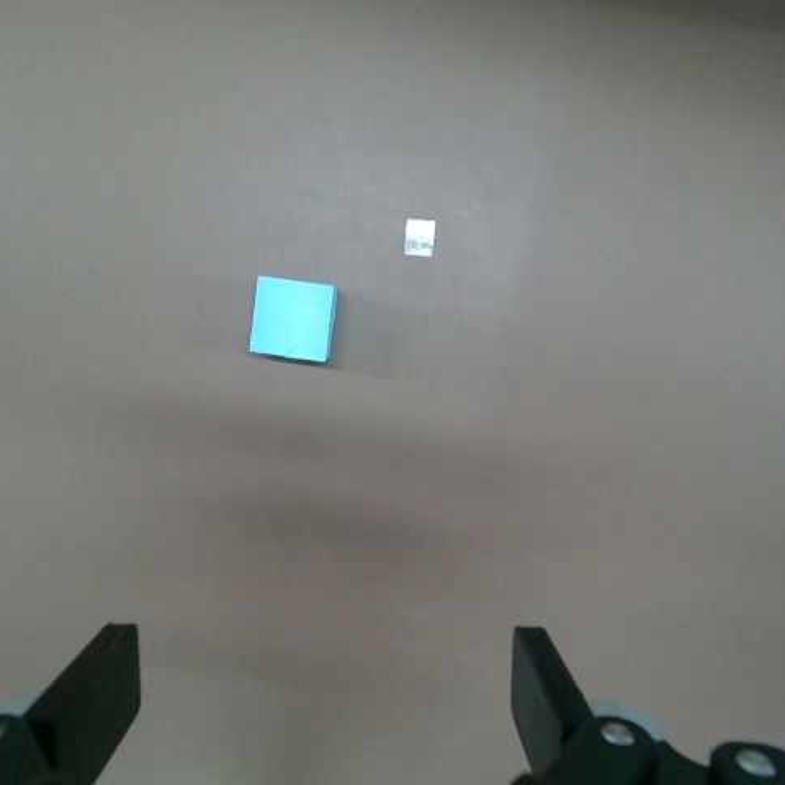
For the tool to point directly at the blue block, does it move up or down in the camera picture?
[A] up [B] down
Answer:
[A]
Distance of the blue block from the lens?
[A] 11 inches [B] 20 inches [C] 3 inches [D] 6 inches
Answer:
[B]
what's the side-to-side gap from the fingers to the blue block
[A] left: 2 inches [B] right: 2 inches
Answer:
[A]
